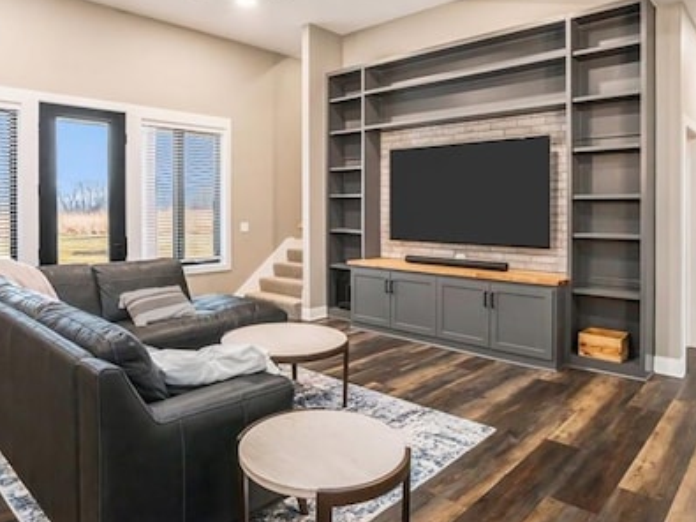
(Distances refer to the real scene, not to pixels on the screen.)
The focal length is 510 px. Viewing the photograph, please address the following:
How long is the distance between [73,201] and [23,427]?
369 centimetres

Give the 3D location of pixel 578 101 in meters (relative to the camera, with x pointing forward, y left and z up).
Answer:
(4.30, -1.95, 1.36)

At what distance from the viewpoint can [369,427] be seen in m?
1.91

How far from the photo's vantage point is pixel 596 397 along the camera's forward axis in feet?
12.4

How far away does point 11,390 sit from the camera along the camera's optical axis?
2.23 metres

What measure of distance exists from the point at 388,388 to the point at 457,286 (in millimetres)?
1376

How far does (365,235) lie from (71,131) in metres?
3.32

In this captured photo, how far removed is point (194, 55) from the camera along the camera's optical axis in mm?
6060

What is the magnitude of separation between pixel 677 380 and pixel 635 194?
148cm

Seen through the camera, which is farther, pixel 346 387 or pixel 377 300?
pixel 377 300

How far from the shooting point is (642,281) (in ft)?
13.6

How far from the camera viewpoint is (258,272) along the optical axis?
23.0 ft

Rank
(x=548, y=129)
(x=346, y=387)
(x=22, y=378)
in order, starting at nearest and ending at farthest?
(x=22, y=378), (x=346, y=387), (x=548, y=129)

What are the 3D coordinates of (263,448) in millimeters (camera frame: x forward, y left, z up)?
(1754, 284, -618)

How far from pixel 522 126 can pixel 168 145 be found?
3964 millimetres

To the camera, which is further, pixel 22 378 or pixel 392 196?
pixel 392 196

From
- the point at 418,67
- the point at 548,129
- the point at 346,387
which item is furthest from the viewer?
the point at 418,67

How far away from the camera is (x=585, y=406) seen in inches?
142

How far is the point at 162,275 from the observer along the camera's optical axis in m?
4.53

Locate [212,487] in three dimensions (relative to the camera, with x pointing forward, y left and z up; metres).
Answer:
(1.88, 0.49, -0.80)

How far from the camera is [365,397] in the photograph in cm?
366

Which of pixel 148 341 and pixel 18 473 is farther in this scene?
pixel 148 341

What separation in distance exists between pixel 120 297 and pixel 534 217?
3.67 m
